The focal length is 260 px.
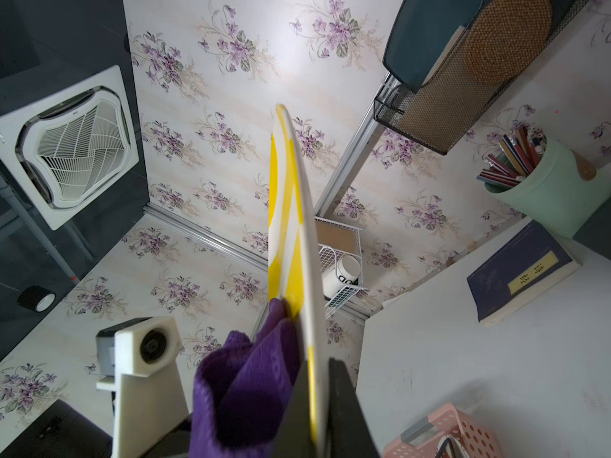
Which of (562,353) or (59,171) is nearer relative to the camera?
(562,353)

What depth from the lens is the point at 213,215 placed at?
37.04 inches

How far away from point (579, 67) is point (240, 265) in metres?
1.009

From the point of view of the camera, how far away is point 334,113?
1.876 feet

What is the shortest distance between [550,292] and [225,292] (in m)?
0.892

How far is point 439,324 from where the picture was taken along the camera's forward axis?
2.055 feet

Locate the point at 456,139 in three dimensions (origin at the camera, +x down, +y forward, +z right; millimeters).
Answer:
(-145, 433, 263)

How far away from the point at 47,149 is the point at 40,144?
6.4 cm

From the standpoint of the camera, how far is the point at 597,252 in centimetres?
33.8

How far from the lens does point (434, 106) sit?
40.6 centimetres

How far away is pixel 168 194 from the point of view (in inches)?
36.62

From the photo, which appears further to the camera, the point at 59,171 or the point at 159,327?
the point at 59,171

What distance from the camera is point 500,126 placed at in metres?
0.481

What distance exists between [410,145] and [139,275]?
2.957ft

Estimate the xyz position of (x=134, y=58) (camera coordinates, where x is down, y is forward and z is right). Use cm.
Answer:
(-37.5, 62.5, -40.2)

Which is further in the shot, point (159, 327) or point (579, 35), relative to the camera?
point (579, 35)

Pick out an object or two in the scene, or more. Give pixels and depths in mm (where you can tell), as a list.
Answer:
- cloth (243, 397)
- blue book (520, 270): 468 mm
- plate (290, 222)

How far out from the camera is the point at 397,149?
58.2 centimetres
